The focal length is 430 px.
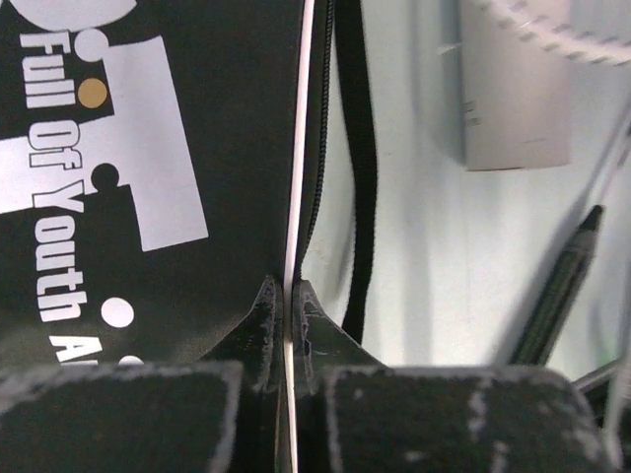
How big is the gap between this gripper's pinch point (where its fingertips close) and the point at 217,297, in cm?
8.2

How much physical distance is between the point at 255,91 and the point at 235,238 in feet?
0.253

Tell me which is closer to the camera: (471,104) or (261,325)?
(261,325)

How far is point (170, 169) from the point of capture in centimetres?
20.7

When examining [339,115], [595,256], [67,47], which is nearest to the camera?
[67,47]

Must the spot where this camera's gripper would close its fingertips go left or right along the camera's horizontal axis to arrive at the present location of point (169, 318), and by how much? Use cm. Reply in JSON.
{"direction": "left", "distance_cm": 6.5}

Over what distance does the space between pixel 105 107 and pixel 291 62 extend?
0.096 metres

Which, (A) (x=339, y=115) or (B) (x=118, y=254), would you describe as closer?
(B) (x=118, y=254)

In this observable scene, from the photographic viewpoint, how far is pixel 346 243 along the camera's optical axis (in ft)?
0.912

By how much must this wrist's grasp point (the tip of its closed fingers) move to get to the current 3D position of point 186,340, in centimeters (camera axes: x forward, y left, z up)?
(6.5, 5.7, -3.5)

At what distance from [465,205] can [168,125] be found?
0.225 metres

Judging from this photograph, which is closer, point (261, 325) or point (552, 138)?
point (261, 325)

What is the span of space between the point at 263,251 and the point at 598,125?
352 mm

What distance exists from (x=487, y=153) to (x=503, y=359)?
0.612ft

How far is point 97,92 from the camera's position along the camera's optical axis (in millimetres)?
191

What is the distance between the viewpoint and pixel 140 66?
0.647 ft

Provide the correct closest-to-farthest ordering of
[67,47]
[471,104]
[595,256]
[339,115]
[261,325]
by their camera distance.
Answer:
1. [261,325]
2. [67,47]
3. [339,115]
4. [471,104]
5. [595,256]

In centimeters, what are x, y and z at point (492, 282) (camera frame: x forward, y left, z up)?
(35.0, -14.3, -3.7)

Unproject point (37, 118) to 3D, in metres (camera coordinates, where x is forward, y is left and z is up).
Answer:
(0.182, 0.124, 0.053)

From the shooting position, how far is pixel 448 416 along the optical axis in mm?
32

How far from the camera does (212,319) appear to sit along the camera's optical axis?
0.218m

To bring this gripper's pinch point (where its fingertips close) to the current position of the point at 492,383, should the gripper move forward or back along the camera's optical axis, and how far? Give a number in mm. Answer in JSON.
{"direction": "back", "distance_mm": 115}

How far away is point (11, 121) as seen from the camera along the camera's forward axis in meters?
0.178

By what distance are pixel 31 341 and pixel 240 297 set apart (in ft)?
0.325

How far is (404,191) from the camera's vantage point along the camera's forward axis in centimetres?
29.7

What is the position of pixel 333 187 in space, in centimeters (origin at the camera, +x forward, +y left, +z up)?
(26.9, -1.1, 3.1)

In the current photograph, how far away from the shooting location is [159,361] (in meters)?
0.209
